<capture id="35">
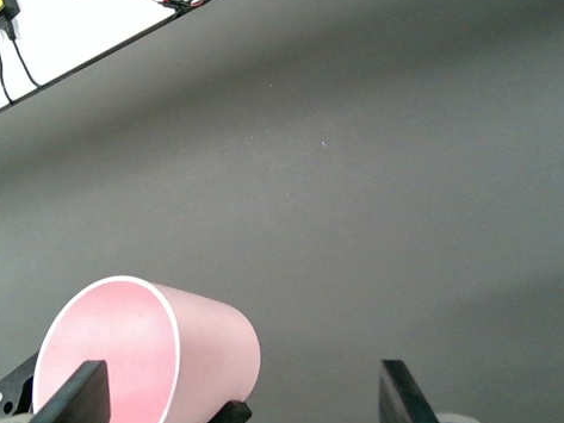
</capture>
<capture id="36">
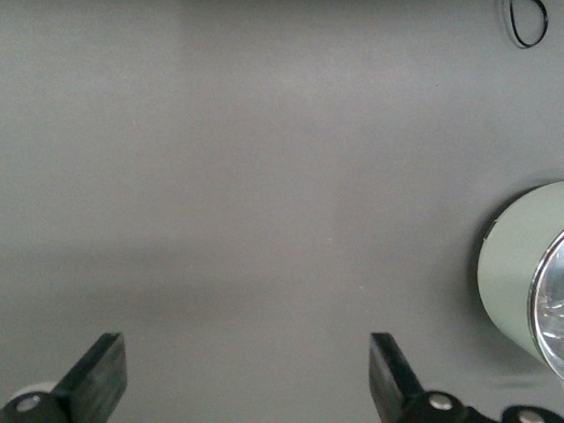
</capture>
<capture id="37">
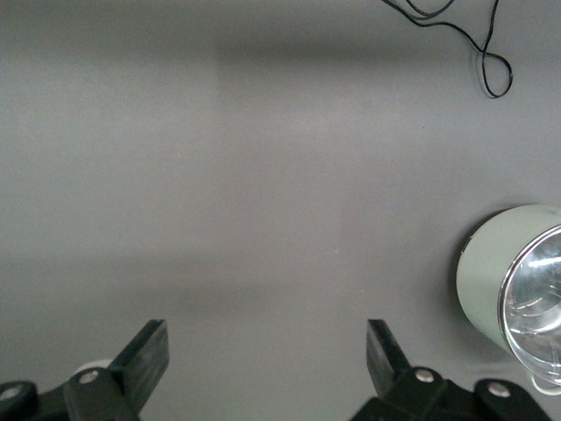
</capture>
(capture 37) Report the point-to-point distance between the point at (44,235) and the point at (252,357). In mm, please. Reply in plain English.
A string stretched from the point at (44,235) to the point at (252,357) would measure 416 mm.
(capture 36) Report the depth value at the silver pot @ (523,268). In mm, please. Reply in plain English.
The silver pot @ (523,268) lies at roughly 506 mm from the camera.
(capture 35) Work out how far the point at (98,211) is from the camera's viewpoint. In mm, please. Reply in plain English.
The distance from the camera to the point at (98,211) is 753 mm.
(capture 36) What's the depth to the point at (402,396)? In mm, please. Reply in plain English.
The camera sees the point at (402,396) at a depth of 116 mm.
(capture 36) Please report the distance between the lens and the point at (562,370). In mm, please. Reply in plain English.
Along the camera's viewing axis, the point at (562,370) is 500 mm out.
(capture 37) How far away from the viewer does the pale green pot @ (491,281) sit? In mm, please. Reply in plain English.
The estimated depth of the pale green pot @ (491,281) from the camera is 497 mm.
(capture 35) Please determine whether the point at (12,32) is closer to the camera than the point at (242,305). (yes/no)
no
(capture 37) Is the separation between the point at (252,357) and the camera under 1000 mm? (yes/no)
yes
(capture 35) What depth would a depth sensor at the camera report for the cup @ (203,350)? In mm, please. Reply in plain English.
The scene depth at the cup @ (203,350) is 179 mm.
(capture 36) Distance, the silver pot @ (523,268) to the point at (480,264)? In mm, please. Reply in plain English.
The estimated distance from the point at (480,264) to the silver pot @ (523,268) is 85 mm.
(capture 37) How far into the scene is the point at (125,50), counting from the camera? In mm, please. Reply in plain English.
The depth of the point at (125,50) is 528 mm.
